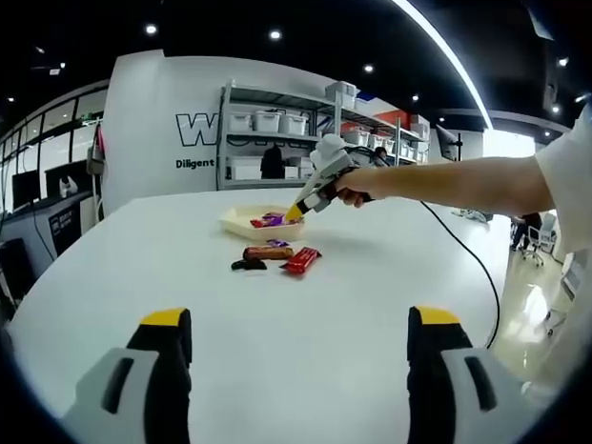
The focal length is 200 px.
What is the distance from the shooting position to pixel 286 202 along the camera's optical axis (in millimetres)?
823

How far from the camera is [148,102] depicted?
1706mm

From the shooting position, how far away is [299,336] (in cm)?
17.7

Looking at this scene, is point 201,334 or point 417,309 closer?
point 417,309

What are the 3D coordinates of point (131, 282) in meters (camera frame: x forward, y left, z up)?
(0.214, 0.245, -0.090)

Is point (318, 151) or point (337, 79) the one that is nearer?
point (318, 151)

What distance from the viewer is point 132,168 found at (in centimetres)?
184.7

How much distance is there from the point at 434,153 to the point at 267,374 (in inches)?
228.78

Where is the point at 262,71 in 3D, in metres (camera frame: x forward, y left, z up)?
(2.358, 0.500, 2.229)

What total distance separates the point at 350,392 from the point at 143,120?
2.935 metres

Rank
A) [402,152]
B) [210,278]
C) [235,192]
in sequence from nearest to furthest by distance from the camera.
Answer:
[210,278] → [235,192] → [402,152]

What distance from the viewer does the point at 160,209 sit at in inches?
25.11

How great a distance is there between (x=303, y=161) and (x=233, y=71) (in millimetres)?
1709

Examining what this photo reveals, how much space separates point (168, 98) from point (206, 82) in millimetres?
561

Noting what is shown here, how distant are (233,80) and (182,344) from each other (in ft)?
8.080

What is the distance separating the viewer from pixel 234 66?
2149mm

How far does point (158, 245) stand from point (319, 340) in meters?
0.361

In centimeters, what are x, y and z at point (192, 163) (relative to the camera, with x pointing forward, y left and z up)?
(226.2, 133.1, 75.0)

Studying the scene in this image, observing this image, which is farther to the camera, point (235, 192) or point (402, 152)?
point (402, 152)

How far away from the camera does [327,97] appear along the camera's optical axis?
2714 millimetres

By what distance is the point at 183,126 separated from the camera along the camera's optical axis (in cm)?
207.2

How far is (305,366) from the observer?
141 millimetres

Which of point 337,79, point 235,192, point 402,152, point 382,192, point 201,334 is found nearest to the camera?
point 201,334
